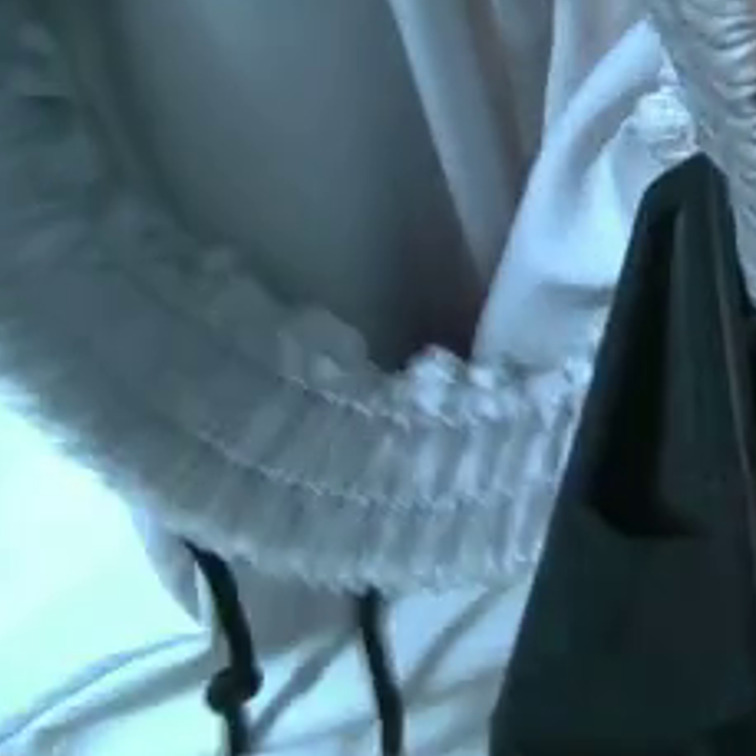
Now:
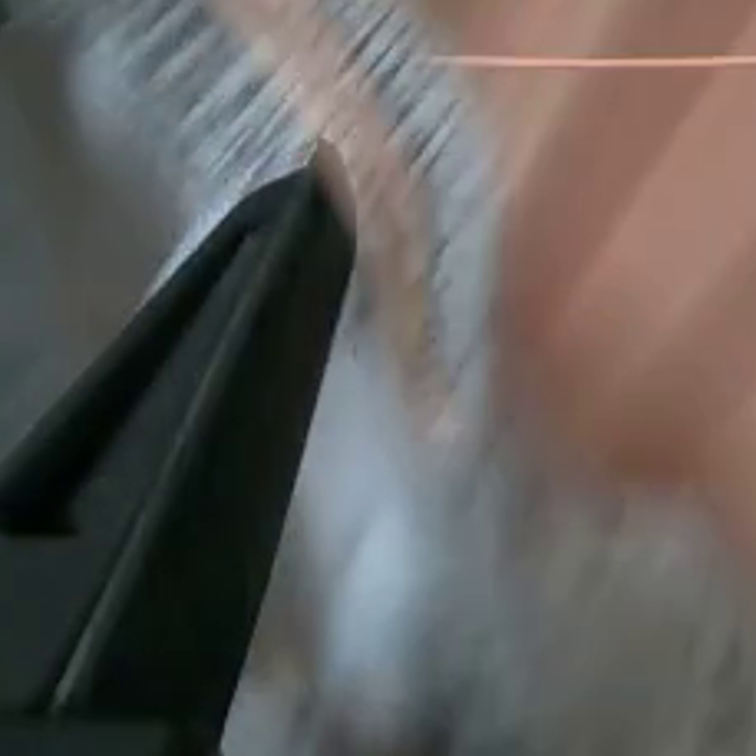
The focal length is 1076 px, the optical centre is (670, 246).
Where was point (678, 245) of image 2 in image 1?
out of view
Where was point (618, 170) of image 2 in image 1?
out of view
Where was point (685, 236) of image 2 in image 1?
out of view
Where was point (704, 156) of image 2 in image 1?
out of view
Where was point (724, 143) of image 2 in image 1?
out of view
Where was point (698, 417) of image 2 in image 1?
out of view
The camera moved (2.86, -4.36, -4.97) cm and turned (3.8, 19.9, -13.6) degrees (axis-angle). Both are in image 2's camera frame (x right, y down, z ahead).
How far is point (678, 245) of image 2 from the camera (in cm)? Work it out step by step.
Same point in image 1: out of view, so can't triangulate
Estimated depth ≈ 79.2 cm
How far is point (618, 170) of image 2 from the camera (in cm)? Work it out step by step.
Same point in image 1: out of view, so can't triangulate
Estimated depth ≈ 79.2 cm
